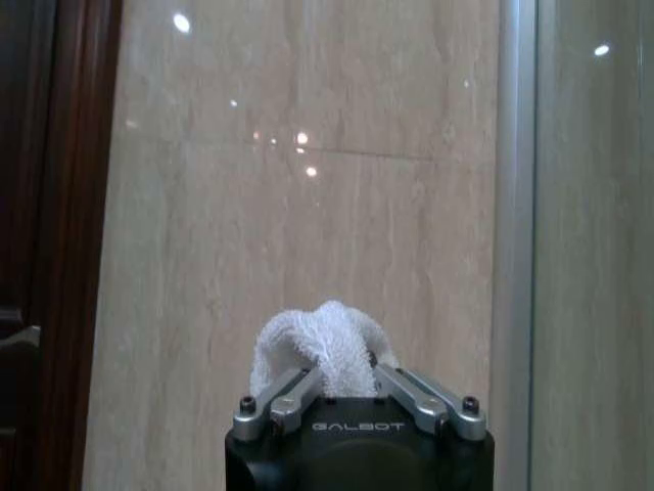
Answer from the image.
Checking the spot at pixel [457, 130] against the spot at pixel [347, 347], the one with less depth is the spot at pixel [347, 347].
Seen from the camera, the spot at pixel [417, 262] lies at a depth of 16.5 inches.
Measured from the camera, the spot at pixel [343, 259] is 16.8 inches away.
